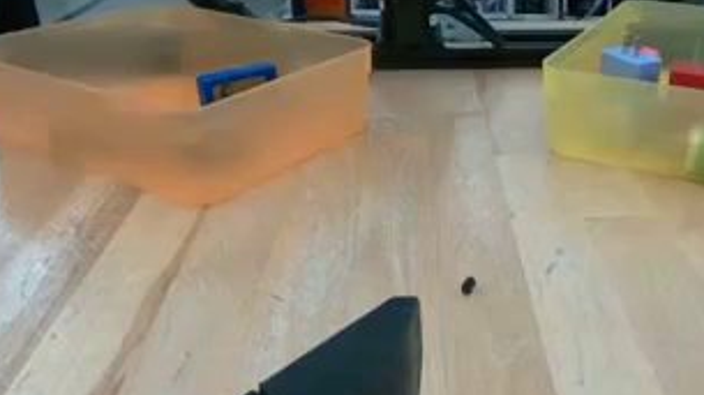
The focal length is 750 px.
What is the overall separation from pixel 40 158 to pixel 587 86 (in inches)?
15.28

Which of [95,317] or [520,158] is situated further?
[520,158]

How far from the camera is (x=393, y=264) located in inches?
16.27

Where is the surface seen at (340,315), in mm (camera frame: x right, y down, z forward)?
(-4, 58, 376)

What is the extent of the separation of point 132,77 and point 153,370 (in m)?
0.408

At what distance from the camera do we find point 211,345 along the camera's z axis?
36.4cm

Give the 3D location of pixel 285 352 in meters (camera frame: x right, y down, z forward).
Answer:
(-0.029, 0.071, 0.354)

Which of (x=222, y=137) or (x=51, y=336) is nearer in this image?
(x=51, y=336)

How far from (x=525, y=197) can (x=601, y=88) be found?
0.096 metres

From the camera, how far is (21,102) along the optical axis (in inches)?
22.24

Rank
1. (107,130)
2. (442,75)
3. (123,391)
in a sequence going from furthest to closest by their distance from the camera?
(442,75), (107,130), (123,391)

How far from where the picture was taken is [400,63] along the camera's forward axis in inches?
28.75

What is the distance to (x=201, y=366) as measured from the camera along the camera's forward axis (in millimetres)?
351

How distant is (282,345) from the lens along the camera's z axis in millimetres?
359

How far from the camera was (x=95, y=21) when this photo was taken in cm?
68.2

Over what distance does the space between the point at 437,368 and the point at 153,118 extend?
248 mm

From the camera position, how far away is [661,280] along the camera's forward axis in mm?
377

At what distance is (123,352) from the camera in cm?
36.5

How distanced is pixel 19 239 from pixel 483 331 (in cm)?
28.0

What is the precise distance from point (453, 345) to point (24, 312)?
213 millimetres

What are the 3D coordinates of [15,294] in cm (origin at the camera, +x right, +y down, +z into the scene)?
(-16.8, 4.9, 41.7)

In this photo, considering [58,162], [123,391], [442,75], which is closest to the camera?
[123,391]

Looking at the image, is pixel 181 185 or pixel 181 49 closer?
pixel 181 185
